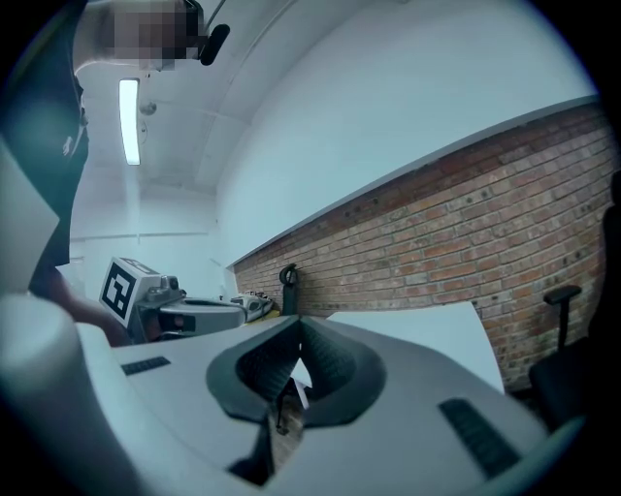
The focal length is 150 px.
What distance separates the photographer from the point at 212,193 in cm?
243.8

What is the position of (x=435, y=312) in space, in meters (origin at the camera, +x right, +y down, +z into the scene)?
(0.578, 0.302, 0.519)

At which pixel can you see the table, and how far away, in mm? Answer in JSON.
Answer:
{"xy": [427, 328], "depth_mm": 437}

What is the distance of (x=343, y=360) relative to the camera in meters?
0.07

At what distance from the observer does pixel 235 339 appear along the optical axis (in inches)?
2.68

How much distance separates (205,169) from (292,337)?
2.86 meters

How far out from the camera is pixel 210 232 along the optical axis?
88.68 inches

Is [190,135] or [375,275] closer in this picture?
[375,275]

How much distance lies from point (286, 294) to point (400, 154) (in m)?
1.14

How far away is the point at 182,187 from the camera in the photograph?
205.9 centimetres

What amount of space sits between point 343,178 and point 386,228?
357 mm

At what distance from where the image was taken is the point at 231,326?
15.4 centimetres

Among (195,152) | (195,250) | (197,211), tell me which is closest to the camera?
(195,152)

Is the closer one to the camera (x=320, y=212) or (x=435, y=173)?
(x=435, y=173)

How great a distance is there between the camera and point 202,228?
2.18m

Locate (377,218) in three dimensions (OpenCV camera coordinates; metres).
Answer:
(0.380, -0.159, 0.762)

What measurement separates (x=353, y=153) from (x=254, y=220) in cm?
110.1

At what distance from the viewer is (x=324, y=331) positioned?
0.09m
